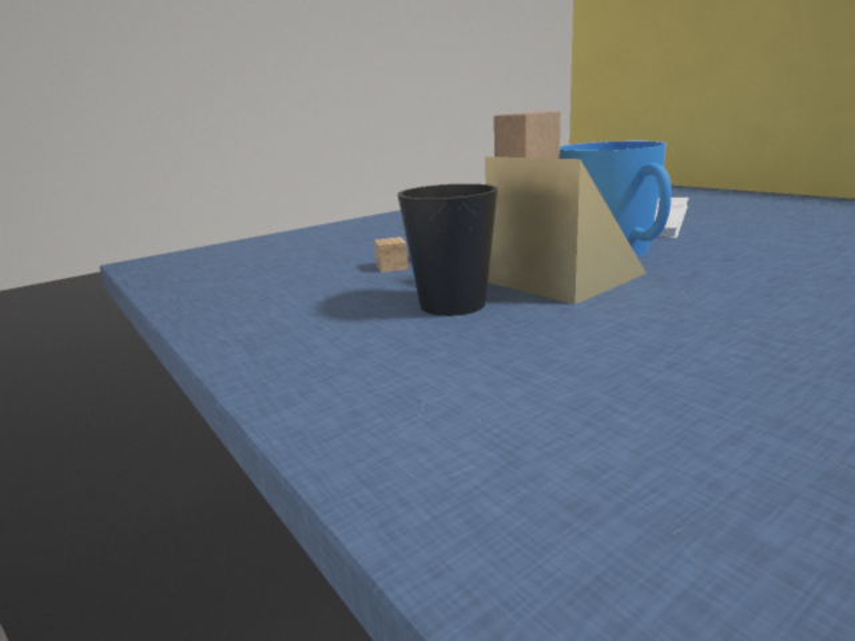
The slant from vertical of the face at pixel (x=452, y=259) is 7 deg.
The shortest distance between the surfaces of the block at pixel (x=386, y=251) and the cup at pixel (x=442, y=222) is 88 mm.
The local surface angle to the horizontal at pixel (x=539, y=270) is 90 deg.
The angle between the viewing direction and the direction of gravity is 69 deg.
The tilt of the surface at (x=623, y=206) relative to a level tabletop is 85 deg.
